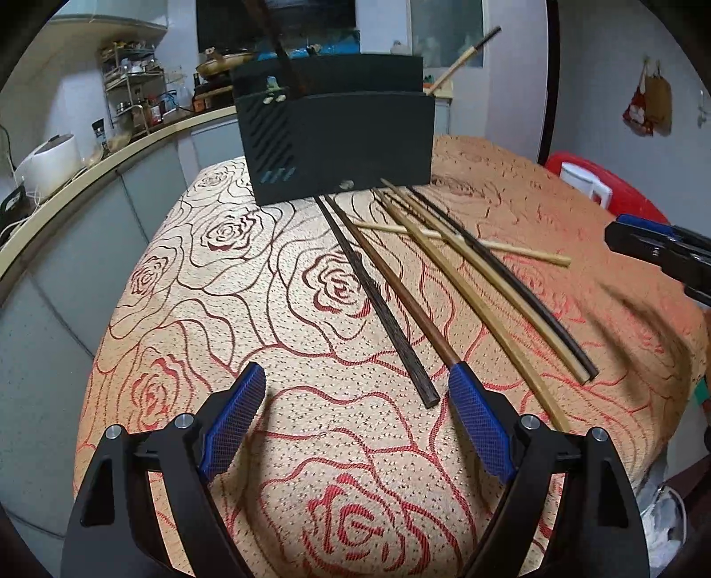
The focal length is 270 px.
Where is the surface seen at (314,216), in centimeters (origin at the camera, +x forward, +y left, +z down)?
(25.5, 3.8, -7.5)

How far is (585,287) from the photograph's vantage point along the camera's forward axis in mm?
169

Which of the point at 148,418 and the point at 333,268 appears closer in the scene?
the point at 148,418

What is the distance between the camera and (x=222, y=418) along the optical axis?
76 mm

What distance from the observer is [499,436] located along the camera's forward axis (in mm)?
67

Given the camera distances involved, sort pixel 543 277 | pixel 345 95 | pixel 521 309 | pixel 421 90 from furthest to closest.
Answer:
pixel 421 90 → pixel 345 95 → pixel 543 277 → pixel 521 309

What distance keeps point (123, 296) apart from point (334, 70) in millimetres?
315

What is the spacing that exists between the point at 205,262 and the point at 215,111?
1013 millimetres

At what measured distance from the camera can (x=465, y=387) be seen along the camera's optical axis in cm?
9.7

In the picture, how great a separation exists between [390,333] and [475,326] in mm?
52

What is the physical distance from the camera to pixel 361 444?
10.8cm

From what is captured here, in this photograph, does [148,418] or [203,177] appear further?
[203,177]

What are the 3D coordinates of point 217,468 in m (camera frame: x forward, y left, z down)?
(0.063, 0.042, 0.053)

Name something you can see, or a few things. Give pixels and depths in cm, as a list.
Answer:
- dark holder box (337, 146): 25.5 cm
- rose-patterned tablecloth (222, 311): 16.9 cm

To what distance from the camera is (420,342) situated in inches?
5.76

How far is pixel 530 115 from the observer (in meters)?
0.74

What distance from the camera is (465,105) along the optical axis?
850mm

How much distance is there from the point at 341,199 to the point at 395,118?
0.354ft
